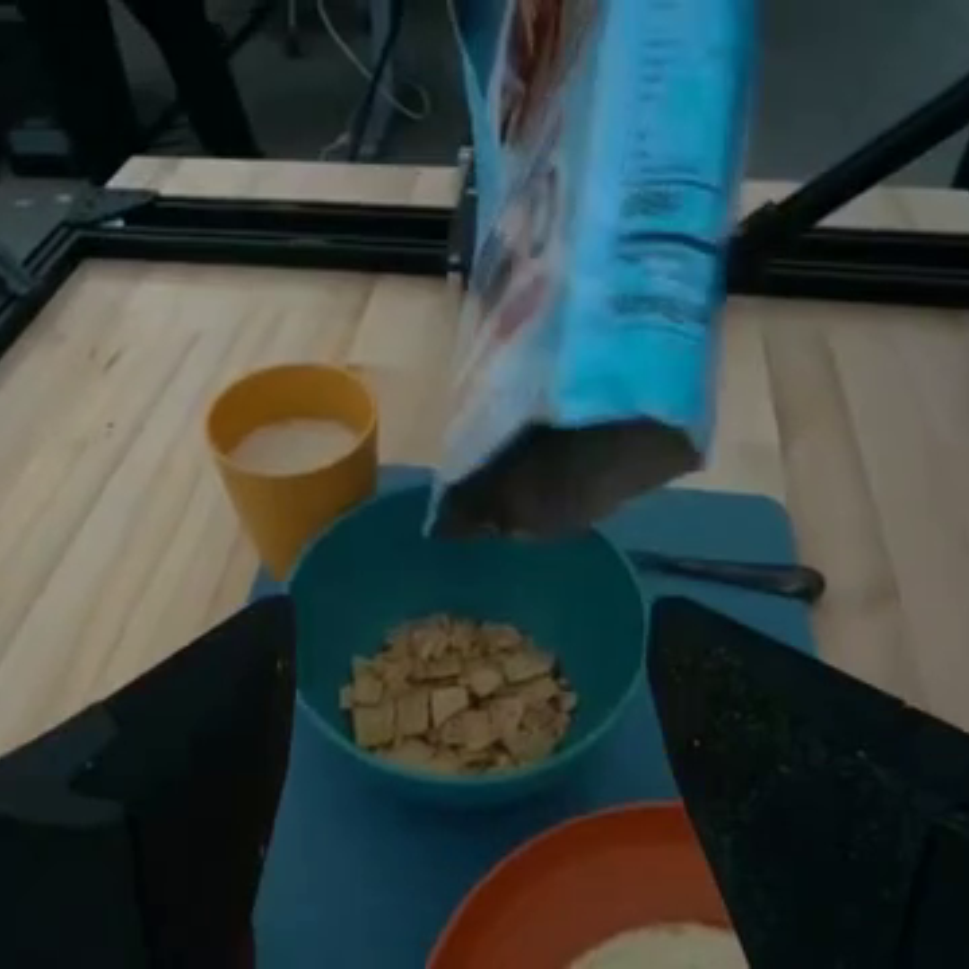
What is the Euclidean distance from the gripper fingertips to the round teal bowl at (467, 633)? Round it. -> 30 cm
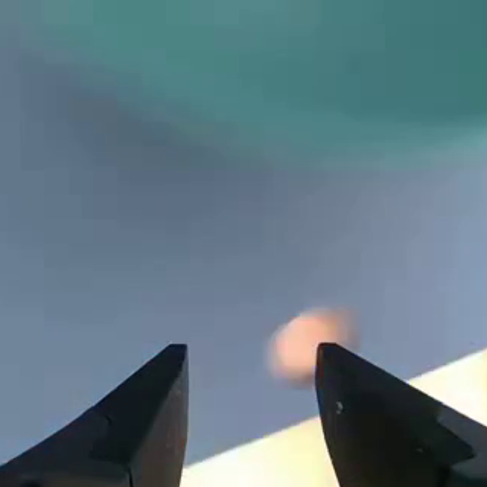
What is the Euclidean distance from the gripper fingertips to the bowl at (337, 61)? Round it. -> 9 cm
